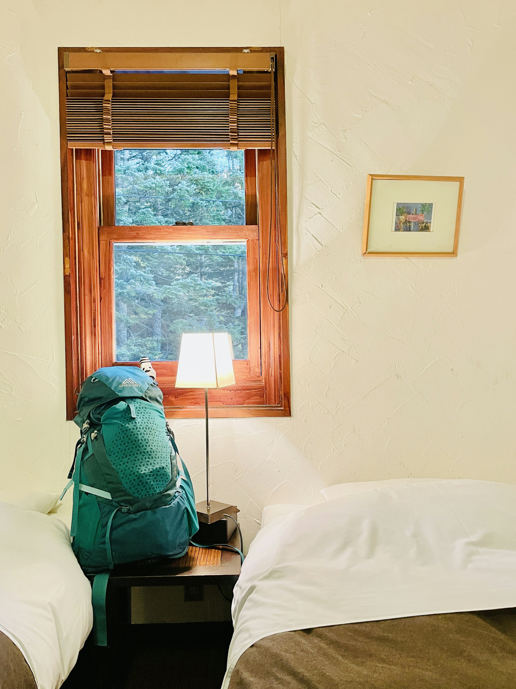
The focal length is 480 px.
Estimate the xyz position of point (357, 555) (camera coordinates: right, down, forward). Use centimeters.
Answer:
(23, 48, 110)

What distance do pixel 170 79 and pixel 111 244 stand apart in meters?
0.62

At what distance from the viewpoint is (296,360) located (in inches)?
68.2

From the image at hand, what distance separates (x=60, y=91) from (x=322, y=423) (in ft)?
4.89

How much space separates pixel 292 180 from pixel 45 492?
135 centimetres

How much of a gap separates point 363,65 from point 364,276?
0.74 metres

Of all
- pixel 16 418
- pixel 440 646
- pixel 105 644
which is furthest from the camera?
pixel 16 418

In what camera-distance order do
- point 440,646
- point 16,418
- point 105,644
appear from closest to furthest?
point 440,646
point 105,644
point 16,418

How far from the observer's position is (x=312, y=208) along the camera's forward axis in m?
1.73

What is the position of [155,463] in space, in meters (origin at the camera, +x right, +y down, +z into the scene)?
(-0.28, 0.33, 1.33)

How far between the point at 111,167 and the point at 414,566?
5.36 feet

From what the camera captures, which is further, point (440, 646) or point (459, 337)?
point (459, 337)

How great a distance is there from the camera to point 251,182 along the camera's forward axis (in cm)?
182

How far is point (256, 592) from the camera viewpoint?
1.06 metres

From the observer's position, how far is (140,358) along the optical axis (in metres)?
1.79

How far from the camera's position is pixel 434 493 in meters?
1.27

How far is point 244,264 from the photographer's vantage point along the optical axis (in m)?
1.82

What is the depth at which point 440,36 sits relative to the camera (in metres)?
1.72

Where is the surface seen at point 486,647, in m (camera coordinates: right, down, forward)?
(0.39, 0.52, 0.83)

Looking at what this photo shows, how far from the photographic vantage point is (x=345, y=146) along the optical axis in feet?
5.64

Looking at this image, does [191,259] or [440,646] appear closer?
[440,646]

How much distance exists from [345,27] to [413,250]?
824 mm

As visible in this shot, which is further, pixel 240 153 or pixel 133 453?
pixel 240 153
